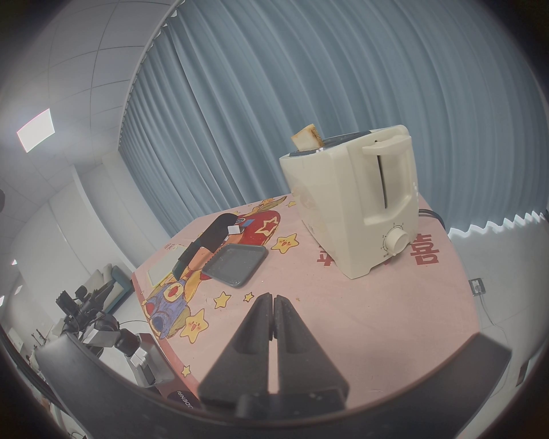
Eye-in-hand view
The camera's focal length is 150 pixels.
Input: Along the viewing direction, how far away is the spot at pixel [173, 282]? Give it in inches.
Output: Approximately 14.1 in.
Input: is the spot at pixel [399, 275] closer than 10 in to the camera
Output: Yes.
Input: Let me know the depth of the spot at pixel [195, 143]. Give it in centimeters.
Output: Approximately 124.4 cm.
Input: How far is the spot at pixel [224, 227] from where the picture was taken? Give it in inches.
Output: Approximately 18.3 in.
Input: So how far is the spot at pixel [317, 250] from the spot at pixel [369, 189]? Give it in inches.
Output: Approximately 5.8 in.
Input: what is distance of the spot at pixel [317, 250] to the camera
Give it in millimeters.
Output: Approximately 252 mm.
